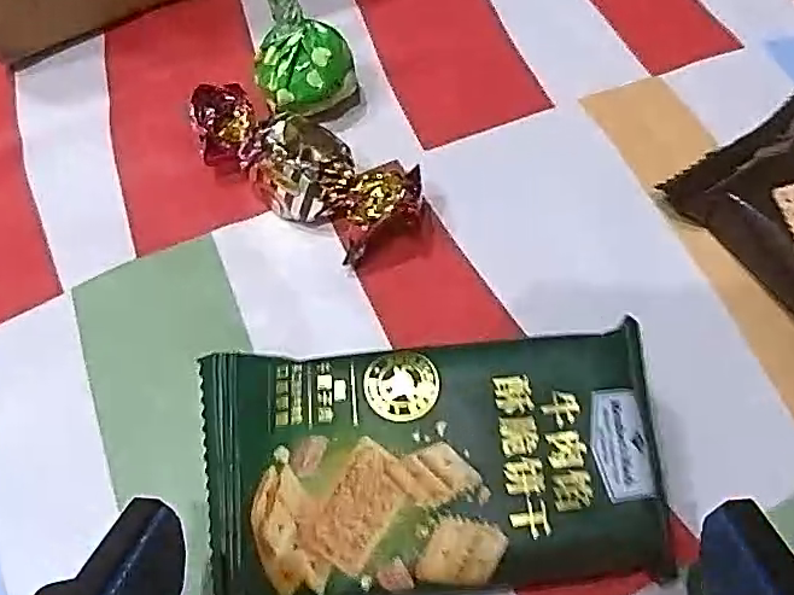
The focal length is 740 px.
Taking x as the pixel column, increasing rightward, which object would argmin over x return: the red-gold foil candy seen at (299,165) or the green cracker packet seen at (460,466)?
the red-gold foil candy
Suppose the green cracker packet seen at (460,466) slid a tiny bit left within the picture. Would its on-screen distance from the green lollipop grow?
no
